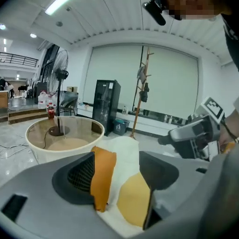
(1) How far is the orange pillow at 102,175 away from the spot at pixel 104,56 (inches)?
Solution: 107.2 in
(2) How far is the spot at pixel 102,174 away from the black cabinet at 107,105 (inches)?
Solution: 41.8 in
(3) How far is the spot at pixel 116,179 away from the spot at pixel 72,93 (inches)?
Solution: 88.1 in
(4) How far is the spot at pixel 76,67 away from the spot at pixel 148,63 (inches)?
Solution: 90.9 in
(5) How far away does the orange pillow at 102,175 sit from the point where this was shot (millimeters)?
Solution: 298 mm
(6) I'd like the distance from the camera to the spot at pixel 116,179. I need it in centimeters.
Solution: 40.2 cm
